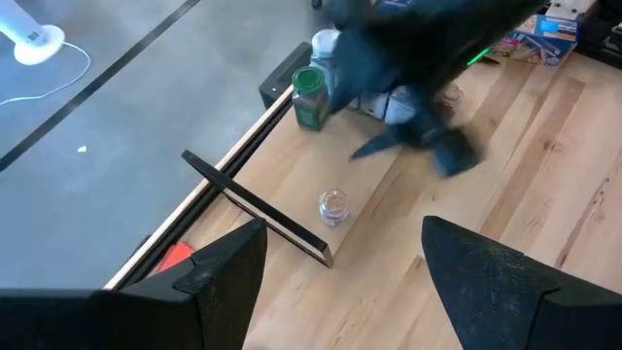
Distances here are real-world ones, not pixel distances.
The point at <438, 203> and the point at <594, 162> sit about 266 mm from each other.
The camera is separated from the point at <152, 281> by 64 mm.
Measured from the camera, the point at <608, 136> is 522 mm away.
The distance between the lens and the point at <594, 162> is 507 mm.
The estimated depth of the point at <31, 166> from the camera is 1535 mm.
